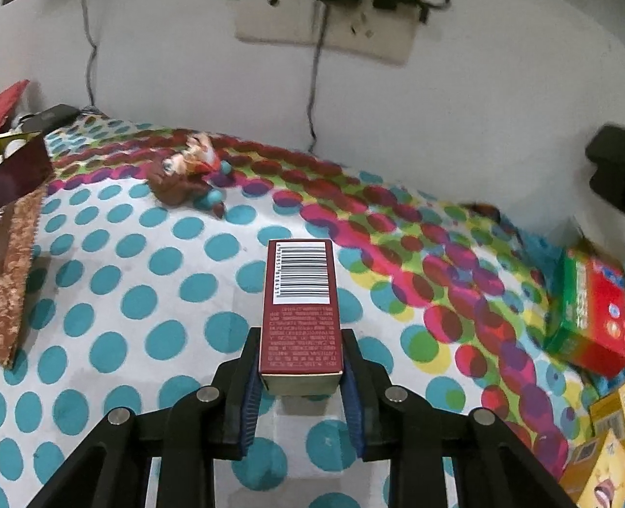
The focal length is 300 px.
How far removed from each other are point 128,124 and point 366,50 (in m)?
0.33

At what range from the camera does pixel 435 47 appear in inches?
7.64

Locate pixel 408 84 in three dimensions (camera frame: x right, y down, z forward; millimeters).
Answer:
(86, -150, 226)

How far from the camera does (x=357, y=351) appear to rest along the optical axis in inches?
3.97

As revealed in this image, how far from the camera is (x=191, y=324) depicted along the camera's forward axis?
0.15m

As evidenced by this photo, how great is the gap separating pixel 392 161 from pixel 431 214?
6.8 cm

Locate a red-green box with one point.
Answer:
(593,316)

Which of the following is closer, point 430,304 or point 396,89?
point 430,304

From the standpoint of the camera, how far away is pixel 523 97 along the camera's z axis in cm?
18.7

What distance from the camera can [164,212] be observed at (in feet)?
0.69

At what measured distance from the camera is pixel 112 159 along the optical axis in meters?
0.27

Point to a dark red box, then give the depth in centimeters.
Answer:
[302, 301], 10.9 centimeters

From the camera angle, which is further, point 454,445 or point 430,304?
point 430,304

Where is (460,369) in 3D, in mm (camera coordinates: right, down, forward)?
(84, 64, 145)

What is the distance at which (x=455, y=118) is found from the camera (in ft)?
0.75

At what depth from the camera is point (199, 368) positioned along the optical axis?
0.13 m

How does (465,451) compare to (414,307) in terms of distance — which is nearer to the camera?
(465,451)

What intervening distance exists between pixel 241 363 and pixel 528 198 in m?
0.30

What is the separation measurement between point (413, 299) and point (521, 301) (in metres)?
0.10
